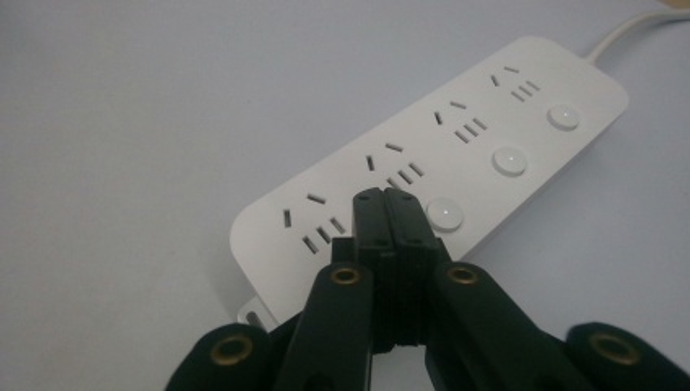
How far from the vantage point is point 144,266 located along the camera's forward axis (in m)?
0.154

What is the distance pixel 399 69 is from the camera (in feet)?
0.738

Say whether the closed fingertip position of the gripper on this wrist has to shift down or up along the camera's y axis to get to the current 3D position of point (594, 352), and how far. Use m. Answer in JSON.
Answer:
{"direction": "down", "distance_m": 0.017}

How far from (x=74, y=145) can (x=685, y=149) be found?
33.9 cm

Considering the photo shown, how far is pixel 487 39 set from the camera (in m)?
0.245

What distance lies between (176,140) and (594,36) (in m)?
0.290

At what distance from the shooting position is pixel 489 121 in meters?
0.164

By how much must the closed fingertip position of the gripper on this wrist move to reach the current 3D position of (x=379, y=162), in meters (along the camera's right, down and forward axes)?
(0.006, -0.021, 0.038)

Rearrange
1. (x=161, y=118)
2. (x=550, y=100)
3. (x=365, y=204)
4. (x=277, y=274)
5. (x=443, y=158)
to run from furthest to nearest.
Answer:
(x=161, y=118) → (x=550, y=100) → (x=443, y=158) → (x=277, y=274) → (x=365, y=204)

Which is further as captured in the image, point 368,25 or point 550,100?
point 368,25

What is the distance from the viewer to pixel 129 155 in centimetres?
18.2

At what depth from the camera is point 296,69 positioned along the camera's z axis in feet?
0.721

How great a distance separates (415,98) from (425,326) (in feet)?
0.544

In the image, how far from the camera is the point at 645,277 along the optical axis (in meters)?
0.164

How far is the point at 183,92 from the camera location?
8.10 inches

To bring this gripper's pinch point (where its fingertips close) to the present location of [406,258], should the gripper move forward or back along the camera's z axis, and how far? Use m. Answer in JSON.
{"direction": "back", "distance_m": 0.039}

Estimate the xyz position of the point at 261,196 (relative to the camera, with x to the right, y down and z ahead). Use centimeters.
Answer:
(-4.1, 0.1, 17.5)

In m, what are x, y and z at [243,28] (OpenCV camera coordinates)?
(-0.068, -0.112, 0.237)

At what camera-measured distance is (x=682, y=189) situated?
189 mm

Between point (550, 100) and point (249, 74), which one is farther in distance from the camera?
point (249, 74)

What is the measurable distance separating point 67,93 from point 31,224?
0.272 ft

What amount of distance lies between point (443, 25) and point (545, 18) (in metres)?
0.081

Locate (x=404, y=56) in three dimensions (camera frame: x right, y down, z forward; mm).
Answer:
(39, -91, 232)

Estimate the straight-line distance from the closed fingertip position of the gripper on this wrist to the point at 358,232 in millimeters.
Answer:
31

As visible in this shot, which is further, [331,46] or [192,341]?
[331,46]

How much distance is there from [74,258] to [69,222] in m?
0.019

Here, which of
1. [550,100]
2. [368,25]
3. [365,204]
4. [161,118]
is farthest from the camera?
[368,25]
